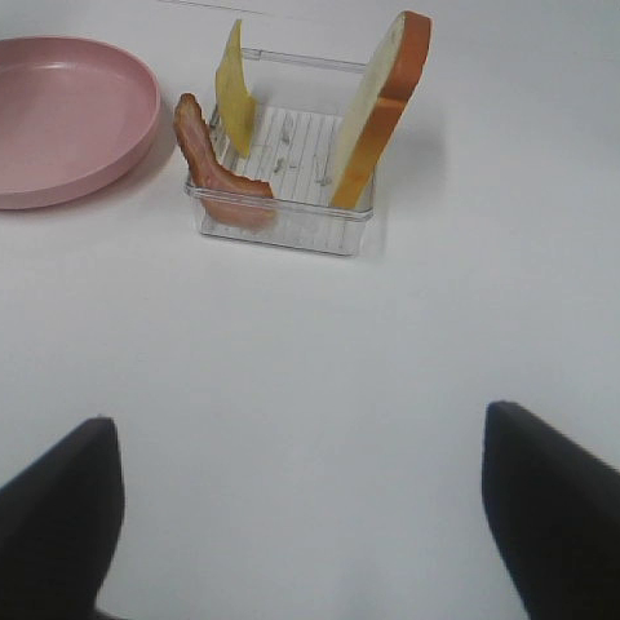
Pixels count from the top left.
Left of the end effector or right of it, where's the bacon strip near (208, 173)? Easy: left.
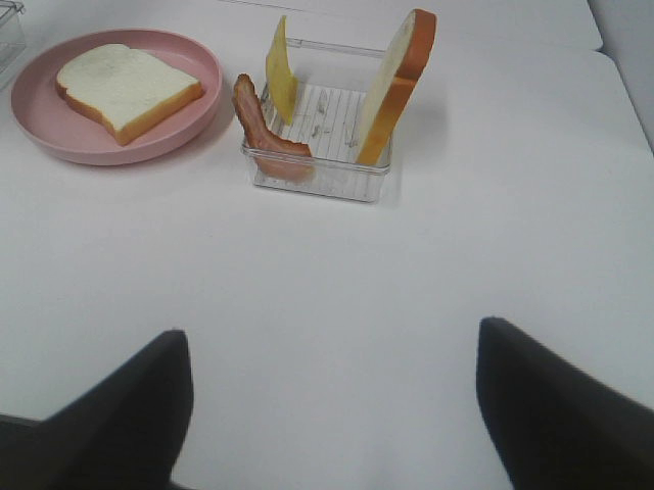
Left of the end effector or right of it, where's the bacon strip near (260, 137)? Easy: left.
